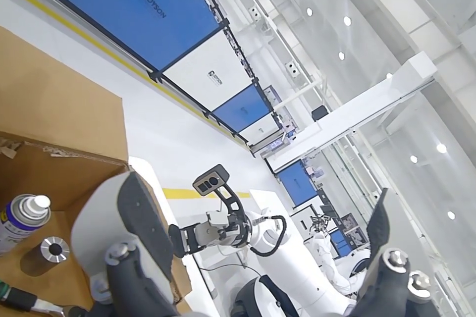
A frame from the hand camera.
Let's figure out how wide the small metal cylinder at (53, 251) is.
A: 58 mm
B: 36 mm
C: 22 mm
B: 36 mm
What's the camera depth reading for the small metal cylinder at (53, 251)?
A: 186 mm
B: 306 mm
B: 306 mm
Length of the small metal cylinder at (53, 251) (longest side)?
A: 139 mm
B: 65 mm
B: 65 mm
